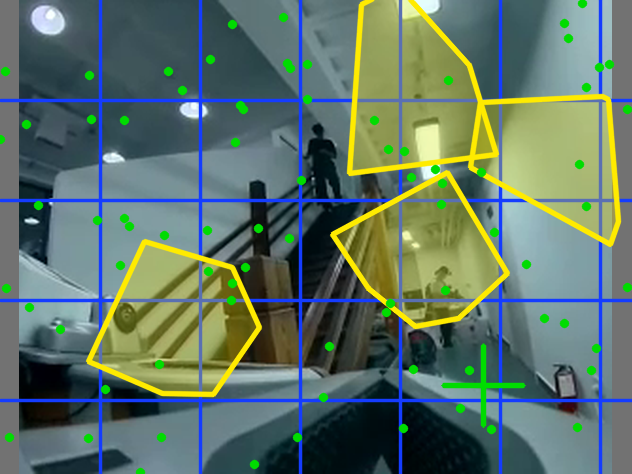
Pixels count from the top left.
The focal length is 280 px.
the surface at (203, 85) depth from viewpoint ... 5.24 metres
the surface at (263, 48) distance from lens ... 1.37 metres
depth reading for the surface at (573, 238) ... 1.08 metres
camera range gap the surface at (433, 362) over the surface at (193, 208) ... 0.92 metres
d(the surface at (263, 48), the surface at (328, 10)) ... 0.42 metres
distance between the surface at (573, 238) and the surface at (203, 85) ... 6.21 metres
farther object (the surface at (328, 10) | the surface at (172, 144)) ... the surface at (172, 144)
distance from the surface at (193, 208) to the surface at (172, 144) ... 5.05 metres
